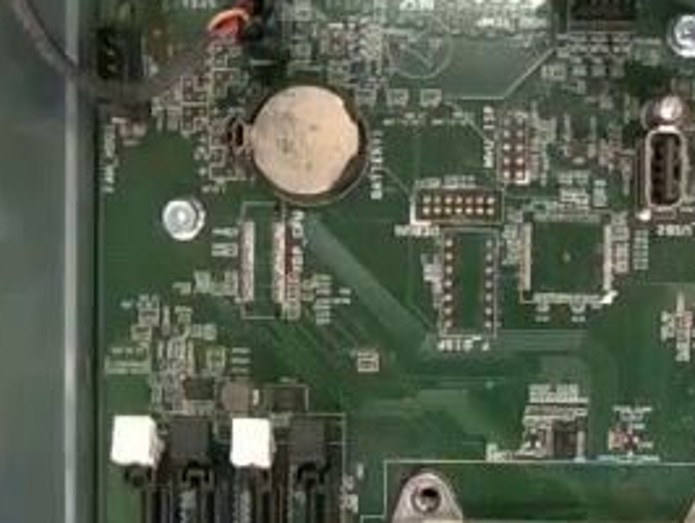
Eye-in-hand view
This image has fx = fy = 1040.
<question>From the camera, how far is the point at x=236, y=273?
[1] 20.4 centimetres [2] 13.4 centimetres [3] 31.2 centimetres</question>
<answer>1</answer>
<question>What is the Euclidean distance between the point at x=291, y=118 and the point at x=236, y=273?
[1] 2.0 centimetres [2] 1.3 centimetres [3] 3.1 centimetres</question>
<answer>3</answer>
<question>Tell me if the point at x=542, y=14 is beyond 13 centimetres from the camera.
[1] No [2] Yes</question>
<answer>2</answer>
<question>Camera-to-point at x=291, y=118 range?
[1] 19.8 centimetres [2] 10.7 centimetres [3] 5.8 centimetres</question>
<answer>1</answer>
<question>What distance separates the point at x=604, y=406 from the point at x=542, y=14?
[1] 4.8 centimetres [2] 7.6 centimetres [3] 11.9 centimetres</question>
<answer>2</answer>
